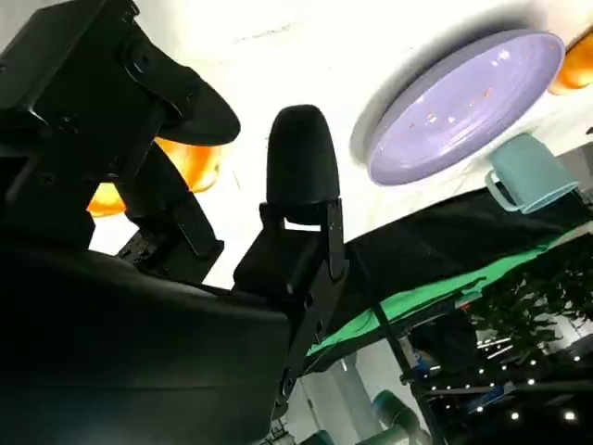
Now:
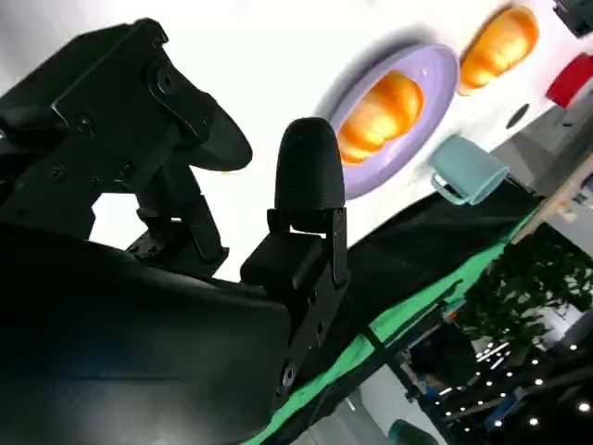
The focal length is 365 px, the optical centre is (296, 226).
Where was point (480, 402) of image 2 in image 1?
[467, 386]
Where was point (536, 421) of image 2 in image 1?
[517, 416]
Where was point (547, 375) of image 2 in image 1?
[541, 378]
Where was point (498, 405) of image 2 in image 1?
[484, 393]
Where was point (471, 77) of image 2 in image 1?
[570, 75]
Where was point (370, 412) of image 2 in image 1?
[360, 375]
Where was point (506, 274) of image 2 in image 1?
[529, 274]
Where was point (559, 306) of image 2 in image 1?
[575, 317]
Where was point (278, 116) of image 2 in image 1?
[338, 88]
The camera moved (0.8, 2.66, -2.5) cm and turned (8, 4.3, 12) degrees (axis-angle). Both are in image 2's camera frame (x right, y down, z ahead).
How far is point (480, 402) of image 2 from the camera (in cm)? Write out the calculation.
Same point in image 1: (467, 386)
Lens distortion: small
Corrected for the turn = (467, 386) rotated by (-8, -4.3, -12) degrees = (480, 405)
Disparity in y = 405 - 402 = 3 px, too small to triangulate
Depth ≈ 546.0 cm
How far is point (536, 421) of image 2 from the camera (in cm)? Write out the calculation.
Same point in image 1: (517, 416)
Lens distortion: small
Corrected for the turn = (517, 416) rotated by (-8, -4.3, -12) degrees = (537, 424)
Disparity in y = 424 - 421 = 3 px, too small to triangulate
Depth ≈ 488.9 cm
